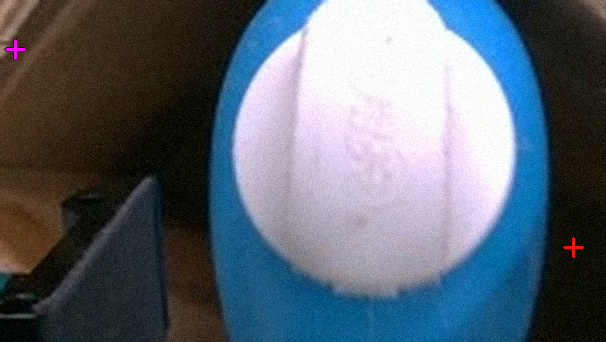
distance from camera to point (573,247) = 0.257 metres
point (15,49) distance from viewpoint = 0.129 metres
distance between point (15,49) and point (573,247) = 0.199 metres
